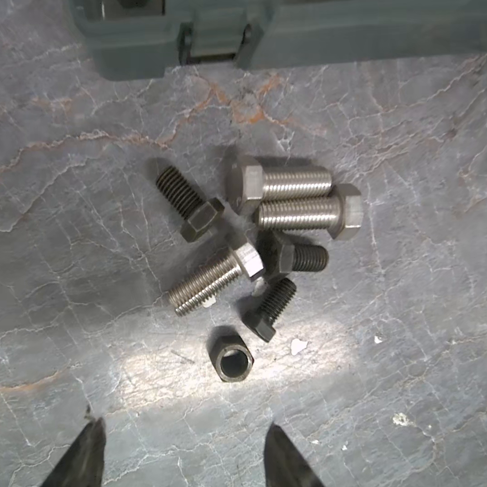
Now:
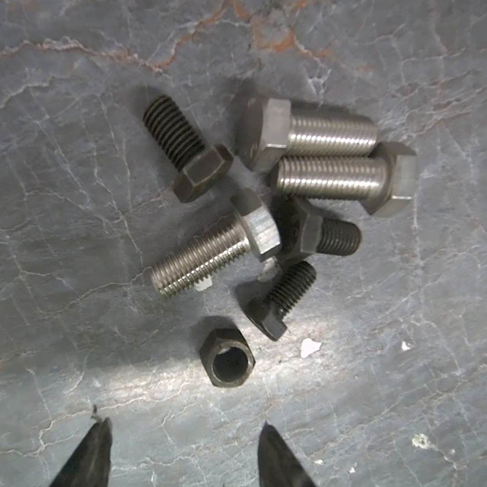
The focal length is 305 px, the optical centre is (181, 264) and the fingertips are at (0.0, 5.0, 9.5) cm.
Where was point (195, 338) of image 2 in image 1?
[205, 345]
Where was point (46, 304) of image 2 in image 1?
[89, 326]
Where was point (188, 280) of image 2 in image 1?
[196, 299]
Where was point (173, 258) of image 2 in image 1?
[184, 284]
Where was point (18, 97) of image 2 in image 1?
[63, 175]
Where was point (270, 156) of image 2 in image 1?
[251, 204]
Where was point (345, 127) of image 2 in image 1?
[306, 177]
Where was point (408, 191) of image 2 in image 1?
[357, 221]
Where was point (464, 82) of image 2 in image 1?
[400, 130]
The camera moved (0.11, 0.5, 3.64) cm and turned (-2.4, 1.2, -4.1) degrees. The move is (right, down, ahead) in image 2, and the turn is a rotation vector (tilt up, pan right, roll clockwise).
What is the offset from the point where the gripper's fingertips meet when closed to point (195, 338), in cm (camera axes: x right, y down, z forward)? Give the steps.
Same point in image 1: (205, 345)
Lens distortion: small
Corrected for the turn = (205, 345) rotated by (2.4, -1.2, 4.1) degrees = (193, 333)
Disparity in y = 333 - 338 = -5 px, too small to triangulate
Estimated depth ~ 13.2 cm
Right of the camera ~ 0.6 cm
Down from the camera ~ 3.0 cm
Offset = (right, down, depth) - fingertips = (0.6, 3.0, 13.2) - (0.0, 5.0, 9.5) = (0.6, -2.0, 3.7) cm
Would the fingertips close on that exact spot? no
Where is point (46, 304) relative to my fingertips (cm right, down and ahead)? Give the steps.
Same point in image 1: (89, 326)
Lens distortion: small
Corrected for the turn = (89, 326) rotated by (2.4, -1.2, 4.1) degrees = (79, 306)
Disparity in x = 79 - 46 = 33 px
Pixels from centre = 79 - 181 = -102 px
Depth = (focal length * move right - pixels from centre * move ahead) / disparity = (305 * 0.11 - (-102) * 3.64) / 33 = (33.55 - (-371.28)) / 33 = 404.83 / 33 = 12.3 cm
Right of the camera = (x - centre x) * depth / focal length = (46 - 181) * 12.3 / 305 = -5.4 cm
Down from the camera = (y - centre y) * depth / focal length = (304 - 264) * 12.3 / 305 = 1.6 cm
Offset = (right, down, depth) - fingertips = (-5.4, 1.6, 12.3) - (0.0, 5.0, 9.5) = (-5.4, -3.4, 2.8) cm
Would the fingertips close on that exact spot? no
